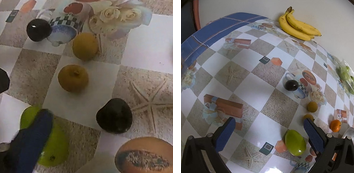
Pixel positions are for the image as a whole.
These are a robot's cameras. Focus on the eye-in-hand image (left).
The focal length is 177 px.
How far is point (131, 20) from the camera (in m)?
0.179
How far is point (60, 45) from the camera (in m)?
0.192
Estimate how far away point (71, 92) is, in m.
0.164
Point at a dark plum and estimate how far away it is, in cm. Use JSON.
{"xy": [39, 30], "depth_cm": 18.5}
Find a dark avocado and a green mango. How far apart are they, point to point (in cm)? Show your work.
Dark avocado: at (114, 115), depth ≈ 12.4 cm
Green mango: at (53, 144), depth ≈ 11.9 cm
Gap across the image ≈ 5.2 cm
Depth gap = 12.4 - 11.9 = 0.5 cm
Total distance = √(gap across the image² + depth gap²) = √(5.2² + 0.5²) = 5.2 cm
